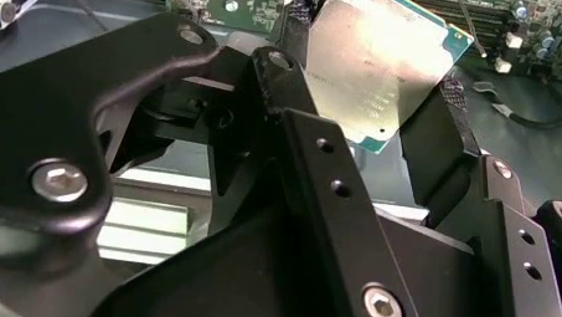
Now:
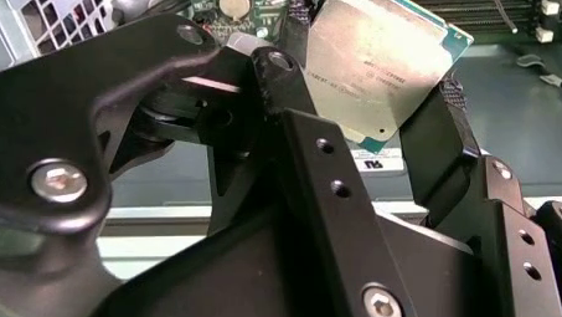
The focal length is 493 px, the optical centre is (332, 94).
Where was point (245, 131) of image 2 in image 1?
on the gripper
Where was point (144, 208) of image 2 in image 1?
hidden
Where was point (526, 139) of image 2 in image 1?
hidden
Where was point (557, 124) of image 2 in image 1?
[502, 152]
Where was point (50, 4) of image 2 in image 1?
out of view
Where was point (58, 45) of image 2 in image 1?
out of view
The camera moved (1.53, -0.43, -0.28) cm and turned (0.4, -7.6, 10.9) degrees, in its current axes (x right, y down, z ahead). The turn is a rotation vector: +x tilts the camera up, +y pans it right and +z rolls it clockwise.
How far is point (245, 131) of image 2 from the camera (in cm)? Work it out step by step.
Same point in image 1: it moves with the camera, so can't triangulate
Depth: about 11.3 cm
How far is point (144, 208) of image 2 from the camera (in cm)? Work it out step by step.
Same point in image 1: hidden, so can't triangulate
Depth: about 22.5 cm
